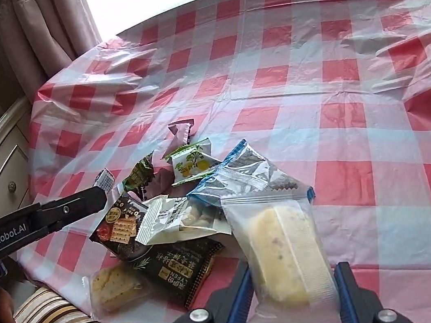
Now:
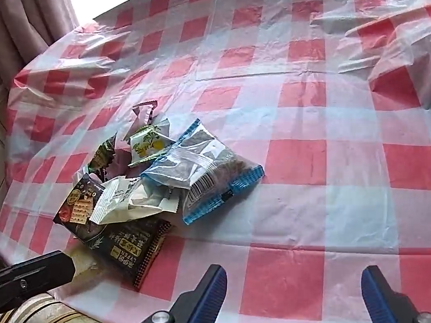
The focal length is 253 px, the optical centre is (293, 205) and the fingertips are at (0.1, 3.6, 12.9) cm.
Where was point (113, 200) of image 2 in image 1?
[159, 221]
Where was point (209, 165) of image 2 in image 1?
[264, 187]
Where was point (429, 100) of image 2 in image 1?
out of view
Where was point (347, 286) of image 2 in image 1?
[401, 300]
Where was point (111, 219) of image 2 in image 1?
[159, 240]
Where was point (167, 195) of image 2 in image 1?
[217, 215]
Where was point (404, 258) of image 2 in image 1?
out of view
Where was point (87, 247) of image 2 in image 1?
[130, 267]
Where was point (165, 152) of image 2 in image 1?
[211, 172]
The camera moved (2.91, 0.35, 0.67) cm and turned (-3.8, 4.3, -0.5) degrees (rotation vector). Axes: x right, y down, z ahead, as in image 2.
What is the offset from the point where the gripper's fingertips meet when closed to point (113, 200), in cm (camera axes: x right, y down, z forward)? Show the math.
Match in image 1: (159, 221)
Lens distortion: too large to triangulate
Depth ≈ 18.4 cm
Right of the camera ≈ -16.1 cm
Down from the camera ≈ -0.4 cm
Offset = (right, down, depth) − fingertips = (-16.1, -0.4, 18.4) − (0.1, 3.6, 12.9) = (-16.2, -4.0, 5.5) cm
Would closing now pinch that exact spot? no
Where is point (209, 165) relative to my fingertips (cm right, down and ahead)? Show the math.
Match in image 1: (264, 187)
Lens distortion: too large to triangulate
Depth ≈ 19.4 cm
Right of the camera ≈ -6.8 cm
Down from the camera ≈ -3.2 cm
Offset = (right, down, depth) − fingertips = (-6.8, -3.2, 19.4) − (0.1, 3.6, 12.9) = (-6.9, -6.8, 6.5) cm
Would closing now pinch that exact spot? no
